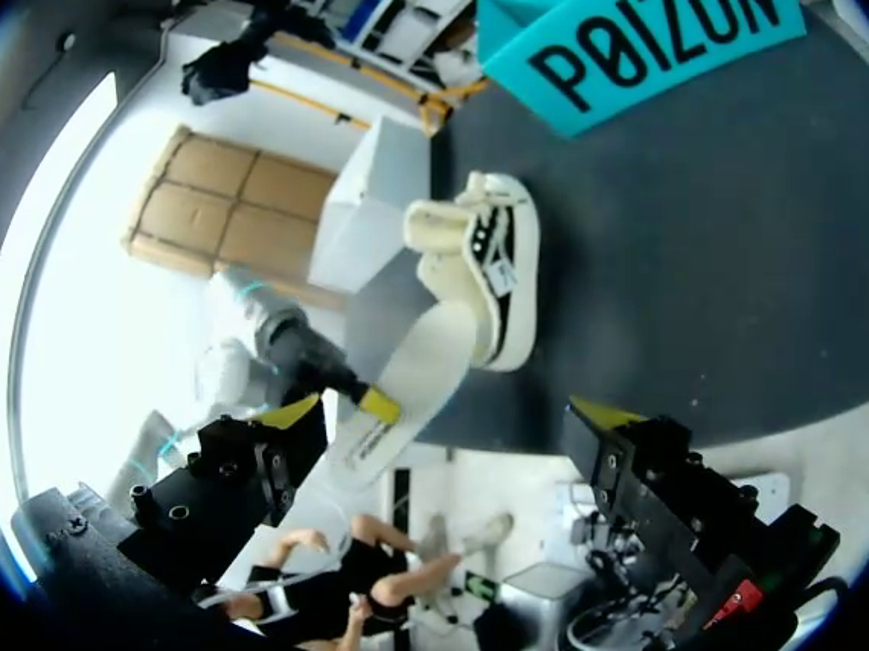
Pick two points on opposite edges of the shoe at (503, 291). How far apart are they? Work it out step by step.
Actual size: about 18.5 cm
Edges: (455, 200), (532, 346)
Size in the image = sqrt((532 - 455)^2 + (346 - 200)^2) = 165 px
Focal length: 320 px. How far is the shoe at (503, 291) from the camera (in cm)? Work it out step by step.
Depth = focal length * actual size / size in the image = 320 * 18.5 / 165 = 35.9 cm
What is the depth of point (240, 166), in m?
1.453
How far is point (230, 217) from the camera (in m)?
1.364
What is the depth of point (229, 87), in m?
1.071
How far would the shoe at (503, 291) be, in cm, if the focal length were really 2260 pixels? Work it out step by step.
Depth = focal length * actual size / size in the image = 2260 * 18.5 / 165 = 253.4 cm
